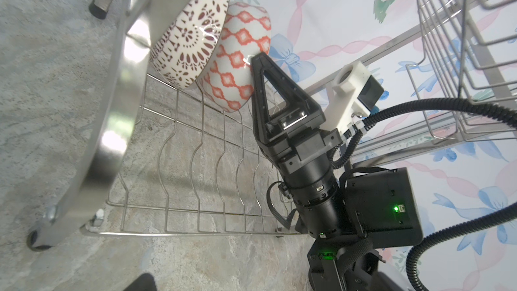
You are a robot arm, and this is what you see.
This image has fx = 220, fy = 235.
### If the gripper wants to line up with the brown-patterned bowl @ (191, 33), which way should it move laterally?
Left.

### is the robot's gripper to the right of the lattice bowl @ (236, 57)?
Yes.

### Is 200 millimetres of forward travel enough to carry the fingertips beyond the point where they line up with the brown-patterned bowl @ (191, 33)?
Yes.

